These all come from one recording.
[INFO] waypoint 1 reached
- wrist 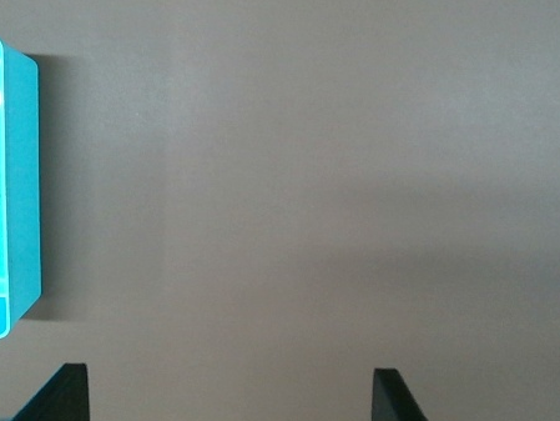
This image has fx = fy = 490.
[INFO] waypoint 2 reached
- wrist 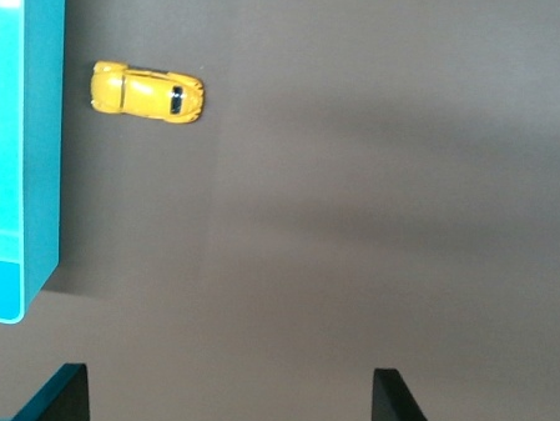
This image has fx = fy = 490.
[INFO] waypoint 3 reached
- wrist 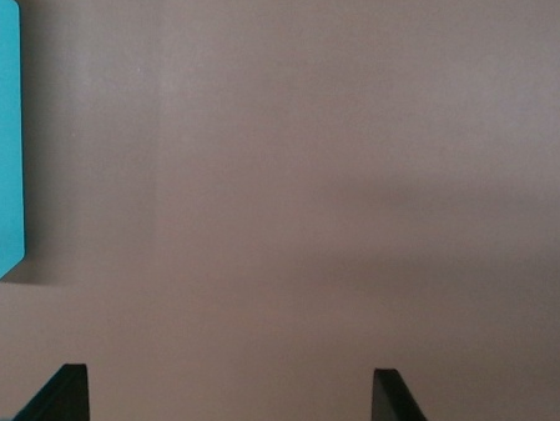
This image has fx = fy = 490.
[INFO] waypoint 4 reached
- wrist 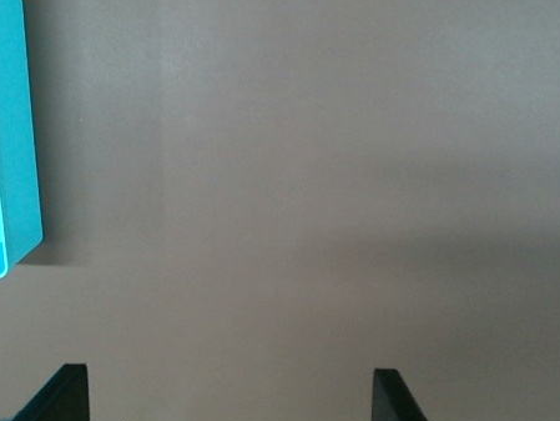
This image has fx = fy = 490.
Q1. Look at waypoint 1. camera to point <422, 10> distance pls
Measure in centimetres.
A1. 57.9 cm

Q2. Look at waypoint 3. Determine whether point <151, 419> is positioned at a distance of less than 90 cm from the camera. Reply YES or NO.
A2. YES

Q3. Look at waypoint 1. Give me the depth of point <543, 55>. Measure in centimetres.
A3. 59.3 cm

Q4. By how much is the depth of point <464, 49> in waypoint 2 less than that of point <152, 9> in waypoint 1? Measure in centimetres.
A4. 10.4 cm

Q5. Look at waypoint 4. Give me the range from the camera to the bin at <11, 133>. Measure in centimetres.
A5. 52.1 cm

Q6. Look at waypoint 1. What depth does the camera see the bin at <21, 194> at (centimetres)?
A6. 54.9 cm

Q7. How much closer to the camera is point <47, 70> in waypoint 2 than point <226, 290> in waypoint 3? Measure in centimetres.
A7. 17.2 cm

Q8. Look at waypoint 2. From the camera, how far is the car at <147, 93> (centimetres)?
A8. 44.2 cm

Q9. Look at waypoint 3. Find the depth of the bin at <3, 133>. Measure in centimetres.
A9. 50.1 cm

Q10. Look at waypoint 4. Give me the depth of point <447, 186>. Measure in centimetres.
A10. 58.6 cm

